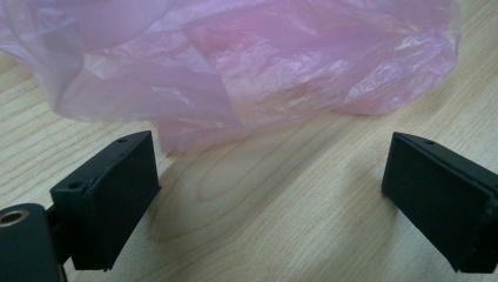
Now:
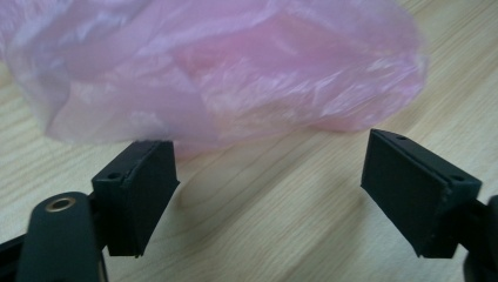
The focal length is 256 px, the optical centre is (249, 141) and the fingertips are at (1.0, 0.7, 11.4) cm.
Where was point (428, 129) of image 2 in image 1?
[456, 111]
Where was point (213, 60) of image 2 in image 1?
[228, 42]
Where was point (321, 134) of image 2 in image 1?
[345, 118]
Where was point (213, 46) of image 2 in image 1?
[227, 27]
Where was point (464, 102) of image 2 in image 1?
[493, 81]
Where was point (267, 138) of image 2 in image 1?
[288, 123]
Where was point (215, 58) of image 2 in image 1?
[230, 39]
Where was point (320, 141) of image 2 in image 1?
[344, 126]
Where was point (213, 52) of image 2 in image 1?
[227, 33]
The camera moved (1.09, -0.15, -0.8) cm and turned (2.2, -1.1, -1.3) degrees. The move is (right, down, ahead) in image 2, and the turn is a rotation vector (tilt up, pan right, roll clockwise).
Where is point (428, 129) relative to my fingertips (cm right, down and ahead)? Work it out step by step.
Match in image 1: (456, 111)
Lens distortion: small
Corrected for the turn = (456, 111) rotated by (-2.2, 1.1, 1.3) degrees = (464, 125)
Shift in x = 464 - 428 = 36 px
Pixels from centre = 464 - 249 = 215 px
Depth = (focal length · move right - pixels from centre · move ahead) / shift = (256 · 1.09 - 215 · (-0.8)) / 36 = (279.04 - (-172)) / 36 = 451.04 / 36 = 12.5 cm
Right of the camera ≈ 8.9 cm
Down from the camera ≈ -0.6 cm
Offset = (right, down, depth) - fingertips = (8.9, -0.6, 12.5) - (1.0, 0.7, 11.4) = (7.9, -1.3, 1.1) cm
Between the fingers? no
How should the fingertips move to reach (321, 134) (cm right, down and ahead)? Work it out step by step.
Match in image 1: (345, 118)
Lens distortion: small
Corrected for the turn = (345, 118) rotated by (-2.2, 1.1, 1.3) degrees = (351, 130)
Shift in x = 351 - 321 = 30 px
Pixels from centre = 351 - 249 = 102 px
Depth = (focal length · move right - pixels from centre · move ahead) / shift = (256 · 1.09 - 102 · (-0.8)) / 30 = (279.04 - (-81.6)) / 30 = 360.64 / 30 = 12.0 cm
Right of the camera = (x - centre x) · depth / focal length = (321 - 249) · 12.0 / 256 = 3.4 cm
Down from the camera = (y - centre y) · depth / focal length = (134 - 141) · 12.0 / 256 = -0.3 cm
Offset = (right, down, depth) - fingertips = (3.4, -0.3, 12.0) - (1.0, 0.7, 11.4) = (2.4, -1.0, 0.6) cm
Between the fingers? maybe
